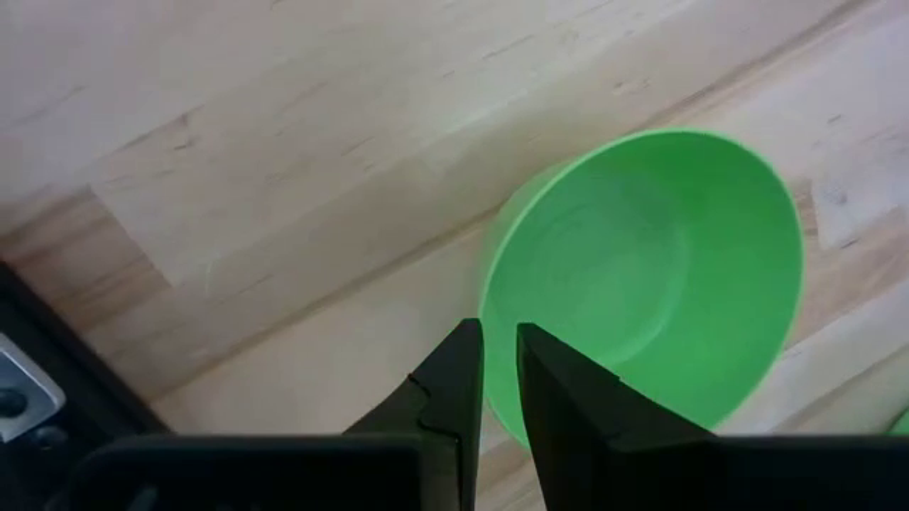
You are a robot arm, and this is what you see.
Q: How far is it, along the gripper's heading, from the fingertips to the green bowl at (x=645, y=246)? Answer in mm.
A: 81 mm
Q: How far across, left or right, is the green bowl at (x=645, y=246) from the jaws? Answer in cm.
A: right: 6.6 cm
